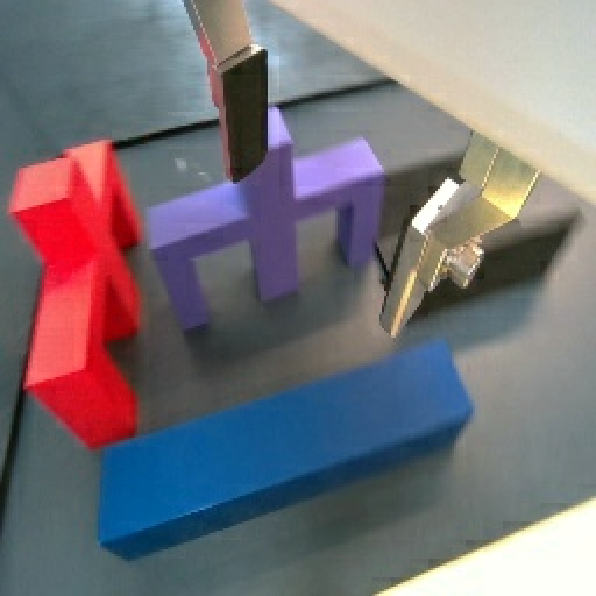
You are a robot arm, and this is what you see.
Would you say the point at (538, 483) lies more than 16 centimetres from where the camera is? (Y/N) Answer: Y
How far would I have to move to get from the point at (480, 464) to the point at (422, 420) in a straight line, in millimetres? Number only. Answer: 56
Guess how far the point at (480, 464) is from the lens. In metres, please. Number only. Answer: 0.217
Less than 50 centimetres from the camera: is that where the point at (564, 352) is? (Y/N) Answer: Y
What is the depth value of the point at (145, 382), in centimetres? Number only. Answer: 25.4
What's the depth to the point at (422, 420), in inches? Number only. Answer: 7.6
